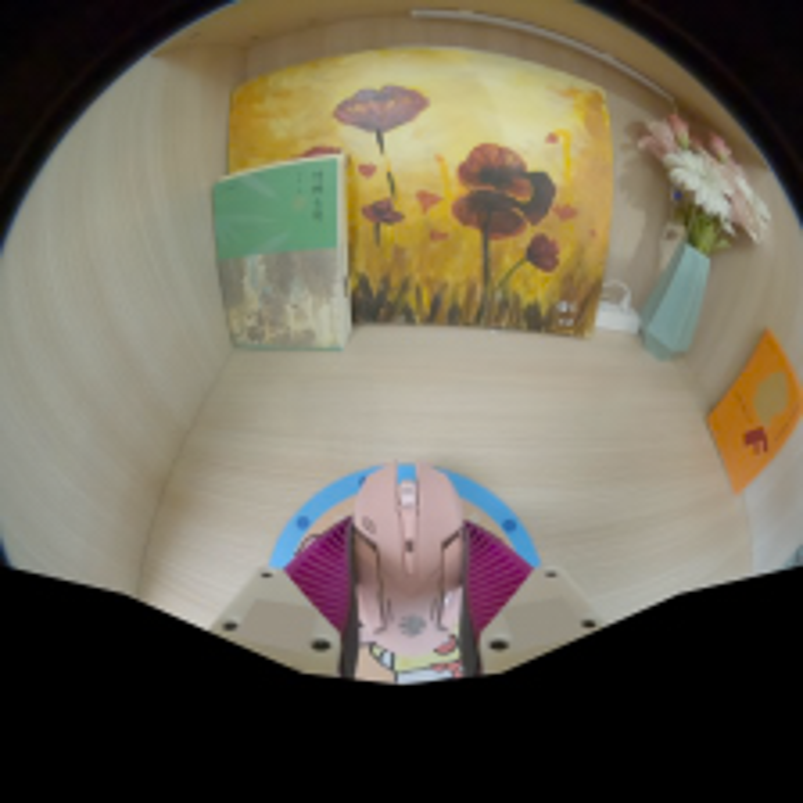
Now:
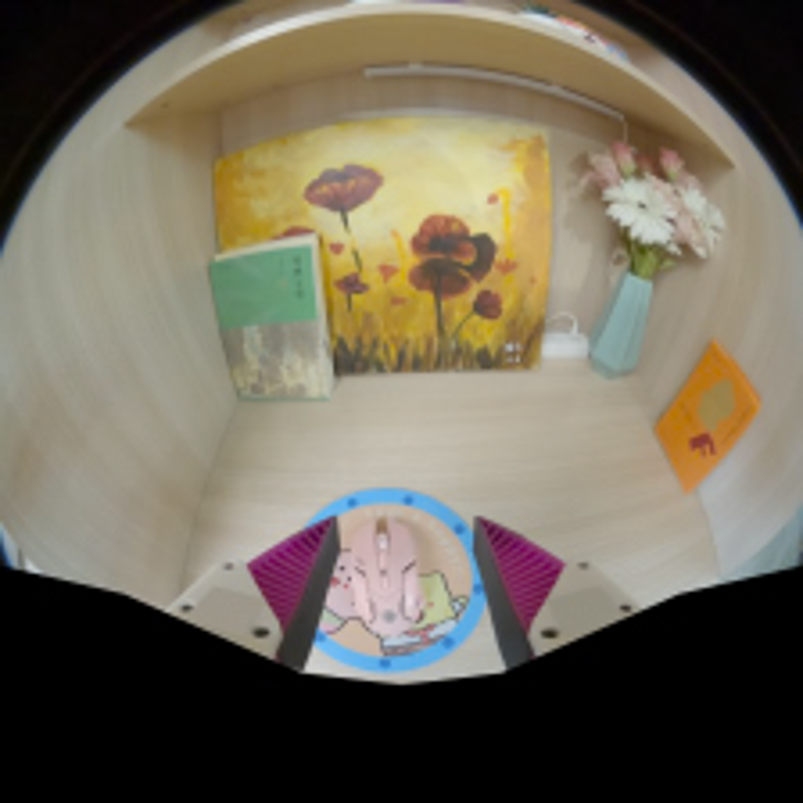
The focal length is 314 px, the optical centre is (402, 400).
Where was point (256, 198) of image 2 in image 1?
[277, 119]
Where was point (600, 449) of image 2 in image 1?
[659, 436]
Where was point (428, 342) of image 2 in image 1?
[470, 289]
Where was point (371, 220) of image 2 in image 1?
[411, 142]
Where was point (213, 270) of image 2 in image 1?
[216, 192]
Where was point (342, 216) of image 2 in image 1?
[377, 137]
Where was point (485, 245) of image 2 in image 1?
[543, 184]
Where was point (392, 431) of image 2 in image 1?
[421, 393]
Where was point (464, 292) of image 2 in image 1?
[516, 234]
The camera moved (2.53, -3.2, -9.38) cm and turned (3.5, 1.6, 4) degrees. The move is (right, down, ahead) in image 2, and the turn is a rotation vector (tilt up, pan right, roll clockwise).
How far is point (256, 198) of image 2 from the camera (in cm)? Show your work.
Same point in image 1: (277, 119)
Lens distortion: too large to triangulate
Depth ≈ 34.8 cm
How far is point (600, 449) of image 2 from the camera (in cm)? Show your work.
Same point in image 1: (659, 436)
Lens distortion: too large to triangulate
Depth ≈ 38.1 cm
